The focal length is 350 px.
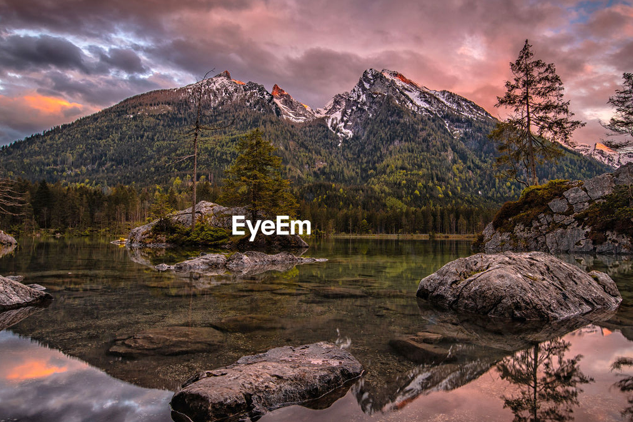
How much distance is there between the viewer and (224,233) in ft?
124

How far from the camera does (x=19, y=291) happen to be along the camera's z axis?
10312mm

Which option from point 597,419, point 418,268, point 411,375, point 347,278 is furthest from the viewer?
point 418,268

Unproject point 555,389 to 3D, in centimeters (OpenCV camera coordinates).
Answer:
(326, 245, 458)

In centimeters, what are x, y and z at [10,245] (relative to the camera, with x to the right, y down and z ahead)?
(-3355, 390, 4045)

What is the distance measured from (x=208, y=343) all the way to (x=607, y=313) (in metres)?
10.2

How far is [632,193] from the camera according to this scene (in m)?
30.1

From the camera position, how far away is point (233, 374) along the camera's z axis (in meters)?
4.72

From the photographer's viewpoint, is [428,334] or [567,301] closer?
[428,334]

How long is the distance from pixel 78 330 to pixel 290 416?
19.7ft

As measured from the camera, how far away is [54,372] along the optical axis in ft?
17.8

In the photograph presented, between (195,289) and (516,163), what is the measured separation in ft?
119

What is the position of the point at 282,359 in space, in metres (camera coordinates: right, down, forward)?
(-0.52, 2.31, 5.42)

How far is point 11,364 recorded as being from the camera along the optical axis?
18.7 ft

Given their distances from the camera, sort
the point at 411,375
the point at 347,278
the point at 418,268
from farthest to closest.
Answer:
the point at 418,268, the point at 347,278, the point at 411,375

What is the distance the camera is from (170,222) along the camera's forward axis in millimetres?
41135

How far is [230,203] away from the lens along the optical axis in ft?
119

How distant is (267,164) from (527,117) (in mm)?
26129

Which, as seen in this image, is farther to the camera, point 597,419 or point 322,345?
point 322,345

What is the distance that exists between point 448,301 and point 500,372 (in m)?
5.14

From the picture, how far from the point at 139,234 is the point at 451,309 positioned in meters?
40.3

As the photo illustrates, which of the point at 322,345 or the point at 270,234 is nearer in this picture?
the point at 322,345

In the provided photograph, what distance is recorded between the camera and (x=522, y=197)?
37.7m
